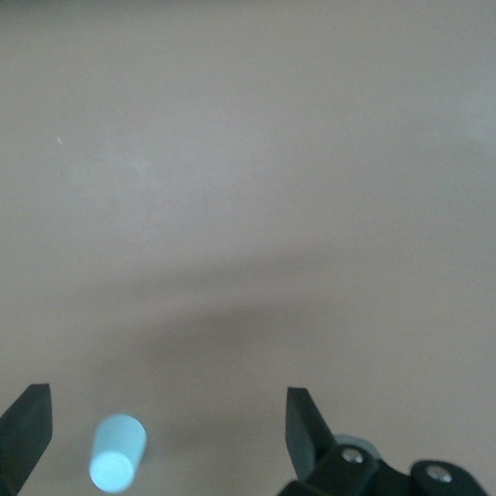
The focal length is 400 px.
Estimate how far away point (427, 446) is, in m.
0.628
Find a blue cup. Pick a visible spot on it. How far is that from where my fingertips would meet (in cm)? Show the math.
Where the fingertips would meet: at (172, 395), depth: about 16.4 cm
Blue cup: at (119, 453), depth: about 52.3 cm
Ahead = object depth - fingertip depth = 52.3 - 16.4 = 35.9 cm
Right of the fingertips: about -9.4 cm
Down from the fingertips: about 20.8 cm
Distance = sqrt(ahead^2 + right^2 + down^2) = sqrt(35.9^2 + (-9.4)^2 + 20.8^2) = 42.5 cm
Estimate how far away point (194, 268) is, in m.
0.581
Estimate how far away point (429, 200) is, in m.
0.592
